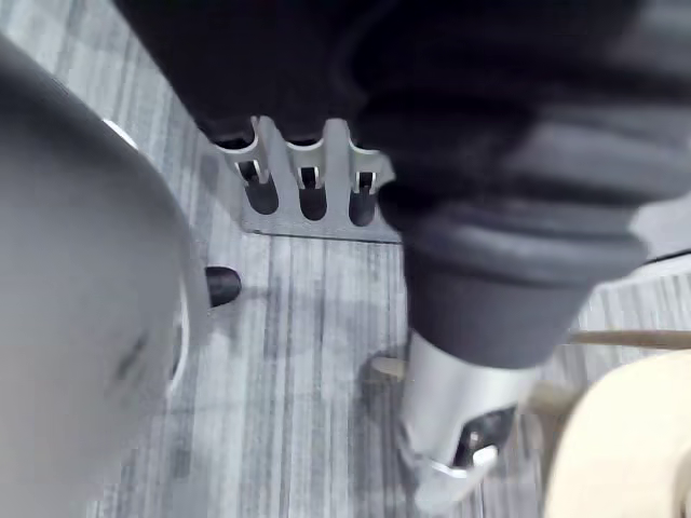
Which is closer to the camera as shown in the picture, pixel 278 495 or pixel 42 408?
pixel 42 408

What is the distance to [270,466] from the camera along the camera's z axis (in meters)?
0.532

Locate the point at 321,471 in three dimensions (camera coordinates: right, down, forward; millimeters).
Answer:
(-53, 341, 552)

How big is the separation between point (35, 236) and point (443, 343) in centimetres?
12.6

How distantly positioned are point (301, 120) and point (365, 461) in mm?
623

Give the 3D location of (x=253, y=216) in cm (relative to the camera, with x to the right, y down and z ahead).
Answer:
(-18.4, -9.7, 60.1)

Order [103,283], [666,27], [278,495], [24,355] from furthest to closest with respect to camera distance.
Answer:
[278,495]
[103,283]
[24,355]
[666,27]

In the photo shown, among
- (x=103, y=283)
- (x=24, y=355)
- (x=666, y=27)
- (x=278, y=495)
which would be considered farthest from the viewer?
(x=278, y=495)

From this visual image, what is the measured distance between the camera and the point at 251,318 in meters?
0.568

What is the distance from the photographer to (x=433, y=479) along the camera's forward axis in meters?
0.130

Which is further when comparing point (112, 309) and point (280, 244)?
point (280, 244)

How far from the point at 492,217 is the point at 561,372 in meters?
0.828

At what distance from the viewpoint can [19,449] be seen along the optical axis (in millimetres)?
101

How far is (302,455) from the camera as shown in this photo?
0.549m

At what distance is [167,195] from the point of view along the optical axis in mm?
189

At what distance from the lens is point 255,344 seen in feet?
1.844

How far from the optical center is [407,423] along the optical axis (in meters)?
0.135

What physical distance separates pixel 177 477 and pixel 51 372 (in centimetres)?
50.4

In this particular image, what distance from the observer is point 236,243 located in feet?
1.917

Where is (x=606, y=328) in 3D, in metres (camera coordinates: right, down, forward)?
(0.613, 0.143, 0.788)

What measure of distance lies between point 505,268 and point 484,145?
0.021 meters

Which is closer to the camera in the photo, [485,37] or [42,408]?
[485,37]

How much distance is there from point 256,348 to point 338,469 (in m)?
0.252
